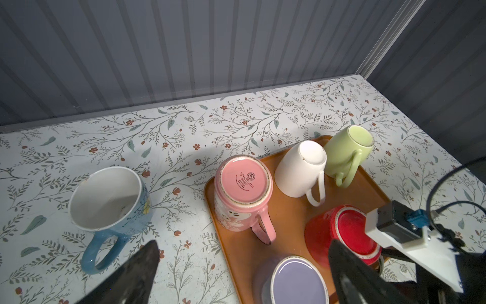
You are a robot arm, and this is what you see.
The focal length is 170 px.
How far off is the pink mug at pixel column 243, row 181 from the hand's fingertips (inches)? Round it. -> 6 in
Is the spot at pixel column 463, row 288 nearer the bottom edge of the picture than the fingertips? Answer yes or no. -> yes
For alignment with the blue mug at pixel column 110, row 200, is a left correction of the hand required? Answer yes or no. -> yes
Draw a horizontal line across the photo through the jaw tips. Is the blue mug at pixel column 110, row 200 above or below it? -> above
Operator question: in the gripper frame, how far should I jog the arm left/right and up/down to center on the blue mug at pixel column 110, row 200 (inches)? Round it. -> 9 in to the left, 4 in down
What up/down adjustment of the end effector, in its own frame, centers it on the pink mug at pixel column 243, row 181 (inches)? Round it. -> 2 in down
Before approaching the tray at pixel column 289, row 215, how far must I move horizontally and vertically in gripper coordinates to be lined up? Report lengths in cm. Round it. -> 9 cm to the right, 17 cm down
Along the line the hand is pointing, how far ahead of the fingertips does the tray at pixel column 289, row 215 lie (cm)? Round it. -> 19 cm
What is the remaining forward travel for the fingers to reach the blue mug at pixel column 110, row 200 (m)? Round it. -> 0.15 m
